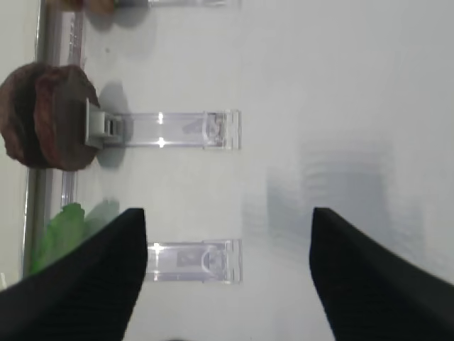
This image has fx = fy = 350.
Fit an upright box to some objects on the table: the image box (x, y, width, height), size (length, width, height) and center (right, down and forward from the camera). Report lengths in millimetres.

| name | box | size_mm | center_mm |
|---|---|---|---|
| clear plastic rail | [85, 102, 156, 48] | [138, 38, 42] | [-57, -41, 326] |

